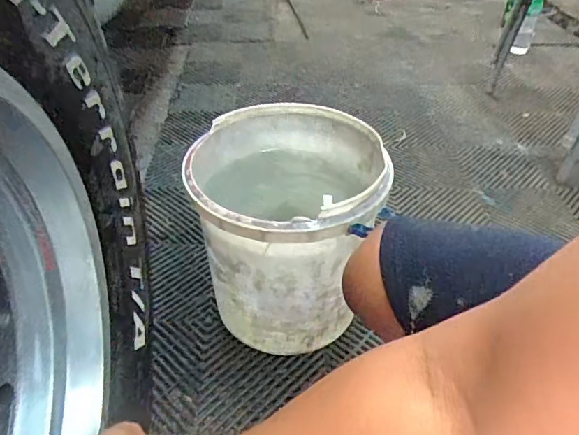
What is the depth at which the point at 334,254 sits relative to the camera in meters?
0.673

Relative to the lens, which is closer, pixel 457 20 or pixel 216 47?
pixel 216 47

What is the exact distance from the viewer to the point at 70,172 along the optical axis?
0.419 metres

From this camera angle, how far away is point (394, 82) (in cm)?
171.6

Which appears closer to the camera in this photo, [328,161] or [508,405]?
[508,405]

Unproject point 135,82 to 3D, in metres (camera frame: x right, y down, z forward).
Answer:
(-0.510, -0.448, 1.612)

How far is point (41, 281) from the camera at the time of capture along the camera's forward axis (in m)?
0.467

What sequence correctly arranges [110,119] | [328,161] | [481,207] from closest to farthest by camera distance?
[110,119], [328,161], [481,207]

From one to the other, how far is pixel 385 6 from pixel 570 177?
1522mm

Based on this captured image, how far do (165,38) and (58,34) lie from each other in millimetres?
1836

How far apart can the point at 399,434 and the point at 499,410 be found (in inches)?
2.08

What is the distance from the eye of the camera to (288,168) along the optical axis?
852 millimetres

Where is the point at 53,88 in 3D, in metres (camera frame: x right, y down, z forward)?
(-0.181, -0.099, 0.372)

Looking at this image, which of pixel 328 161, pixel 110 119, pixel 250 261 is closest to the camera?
pixel 110 119

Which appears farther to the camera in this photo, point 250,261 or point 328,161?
point 328,161

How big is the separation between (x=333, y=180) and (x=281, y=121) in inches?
5.29

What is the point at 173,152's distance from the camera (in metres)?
1.306

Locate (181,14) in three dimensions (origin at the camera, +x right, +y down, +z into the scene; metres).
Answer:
(-0.442, -0.834, 1.998)

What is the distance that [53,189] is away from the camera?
16.63 inches

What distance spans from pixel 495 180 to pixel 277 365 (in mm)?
793

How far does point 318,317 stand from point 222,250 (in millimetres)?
189

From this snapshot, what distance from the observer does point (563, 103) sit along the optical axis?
1.610 meters

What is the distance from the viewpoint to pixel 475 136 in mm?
1410
